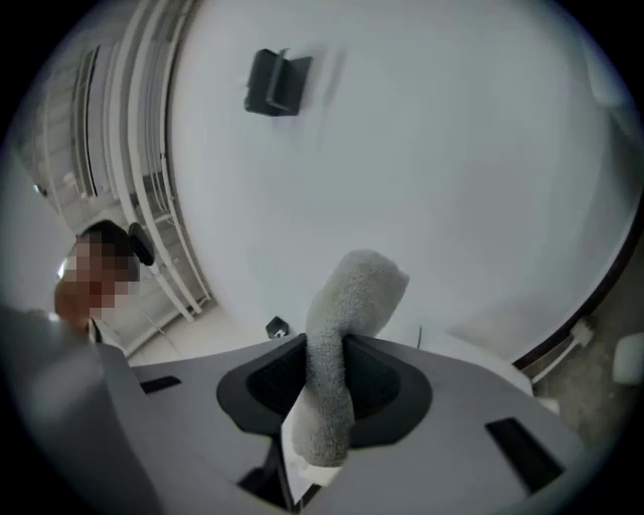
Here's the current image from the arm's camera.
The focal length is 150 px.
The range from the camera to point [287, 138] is 358 mm.
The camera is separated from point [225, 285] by 1350 mm.
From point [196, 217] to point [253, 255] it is 862 mm.
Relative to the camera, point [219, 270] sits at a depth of 1245 mm.
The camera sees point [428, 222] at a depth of 280 mm.
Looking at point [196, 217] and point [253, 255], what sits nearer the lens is point [253, 255].
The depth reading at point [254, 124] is 386 mm.
